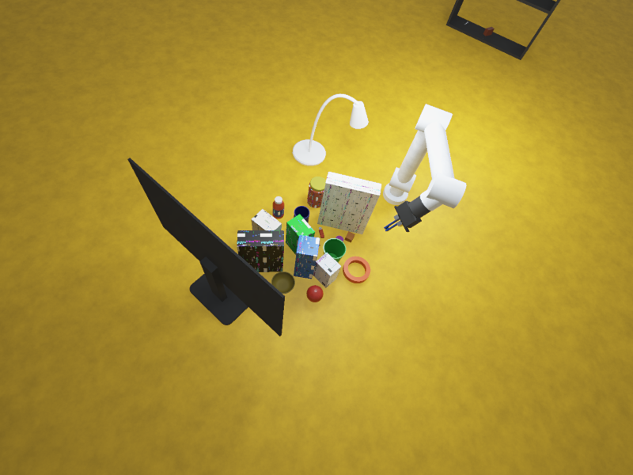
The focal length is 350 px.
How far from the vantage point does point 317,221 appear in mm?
1544

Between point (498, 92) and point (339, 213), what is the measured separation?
1.476 m

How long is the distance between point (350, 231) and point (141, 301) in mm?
869

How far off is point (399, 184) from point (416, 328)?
61.2 centimetres

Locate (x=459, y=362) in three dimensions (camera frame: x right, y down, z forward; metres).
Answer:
(0.531, 0.467, 1.304)

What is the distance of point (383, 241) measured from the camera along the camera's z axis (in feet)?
5.012

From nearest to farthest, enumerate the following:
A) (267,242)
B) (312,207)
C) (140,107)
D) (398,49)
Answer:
(267,242) < (312,207) < (140,107) < (398,49)

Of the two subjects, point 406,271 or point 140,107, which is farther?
point 140,107

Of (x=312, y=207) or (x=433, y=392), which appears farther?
(x=312, y=207)

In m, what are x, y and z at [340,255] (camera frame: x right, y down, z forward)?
(0.098, 0.072, 1.424)

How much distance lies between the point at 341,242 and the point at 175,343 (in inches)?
27.90

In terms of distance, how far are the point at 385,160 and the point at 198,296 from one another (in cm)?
109.6

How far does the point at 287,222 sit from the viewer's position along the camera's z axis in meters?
1.331

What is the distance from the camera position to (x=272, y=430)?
113.2 cm

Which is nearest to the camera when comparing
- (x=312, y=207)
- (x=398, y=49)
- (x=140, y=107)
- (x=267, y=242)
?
(x=267, y=242)

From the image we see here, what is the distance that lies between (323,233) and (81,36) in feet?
6.004

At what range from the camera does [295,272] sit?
137.0cm

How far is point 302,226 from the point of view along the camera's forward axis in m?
1.329

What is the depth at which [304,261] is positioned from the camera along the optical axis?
4.186 ft

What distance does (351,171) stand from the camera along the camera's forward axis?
5.597ft

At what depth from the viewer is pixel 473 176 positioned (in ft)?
5.823

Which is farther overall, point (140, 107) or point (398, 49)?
point (398, 49)

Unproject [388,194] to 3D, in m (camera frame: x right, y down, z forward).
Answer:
(0.334, -0.199, 1.616)
